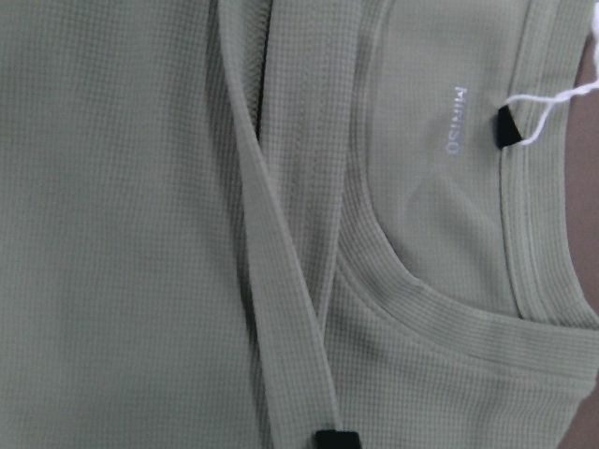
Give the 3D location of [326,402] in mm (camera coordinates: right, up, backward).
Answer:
(8, -60, -144)

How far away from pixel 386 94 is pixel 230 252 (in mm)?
82

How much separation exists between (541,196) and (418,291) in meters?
0.059

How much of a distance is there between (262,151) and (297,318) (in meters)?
0.061

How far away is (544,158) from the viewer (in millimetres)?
165

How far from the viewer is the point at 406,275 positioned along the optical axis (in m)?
0.165

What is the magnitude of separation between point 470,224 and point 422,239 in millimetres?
19

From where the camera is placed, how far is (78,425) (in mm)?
162

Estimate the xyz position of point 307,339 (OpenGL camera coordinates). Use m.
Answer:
(0.002, -0.039, -0.146)

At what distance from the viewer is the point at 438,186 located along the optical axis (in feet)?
0.533

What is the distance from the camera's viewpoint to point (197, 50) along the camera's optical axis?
15.6 centimetres

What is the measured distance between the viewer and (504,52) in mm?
157

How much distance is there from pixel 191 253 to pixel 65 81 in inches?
2.95

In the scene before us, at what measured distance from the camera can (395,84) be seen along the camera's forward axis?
160mm

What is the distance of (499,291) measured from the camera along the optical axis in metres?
0.165

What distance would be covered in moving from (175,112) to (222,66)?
0.024 m

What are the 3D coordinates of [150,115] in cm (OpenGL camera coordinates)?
(-5.4, 3.9, -15.7)

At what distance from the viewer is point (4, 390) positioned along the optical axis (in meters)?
0.161
